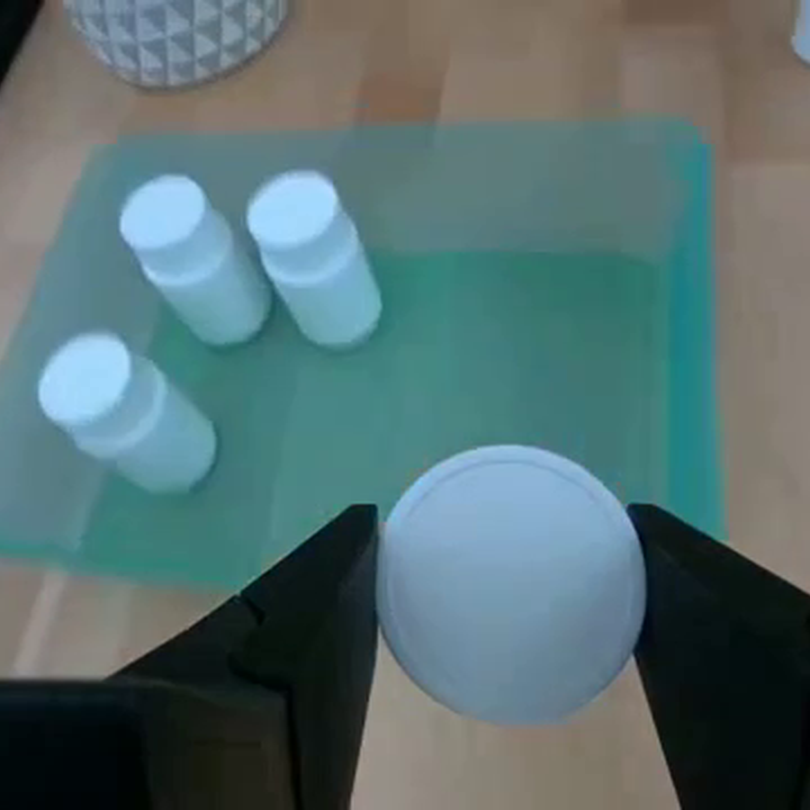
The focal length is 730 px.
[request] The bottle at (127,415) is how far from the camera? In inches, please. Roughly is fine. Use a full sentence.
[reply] The camera depth at the bottle at (127,415) is 10 inches.
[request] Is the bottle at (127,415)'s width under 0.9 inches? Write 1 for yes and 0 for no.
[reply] 0
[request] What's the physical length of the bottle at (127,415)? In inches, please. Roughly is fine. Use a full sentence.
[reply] The true length of the bottle at (127,415), not its pixel size, is 3 inches.
